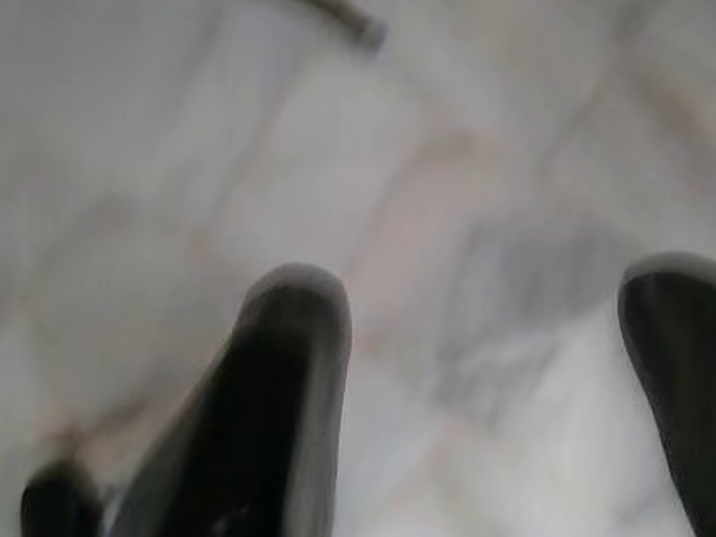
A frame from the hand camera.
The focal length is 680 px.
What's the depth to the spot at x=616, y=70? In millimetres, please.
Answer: Roughly 754 mm.
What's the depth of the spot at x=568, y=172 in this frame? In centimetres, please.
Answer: Roughly 69 cm.
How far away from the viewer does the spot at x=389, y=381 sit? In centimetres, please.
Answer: Roughly 65 cm.
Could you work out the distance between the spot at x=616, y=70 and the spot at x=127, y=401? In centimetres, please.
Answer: Roughly 63 cm.
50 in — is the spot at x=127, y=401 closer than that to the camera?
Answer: Yes.
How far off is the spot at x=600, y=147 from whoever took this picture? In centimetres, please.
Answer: Roughly 70 cm.
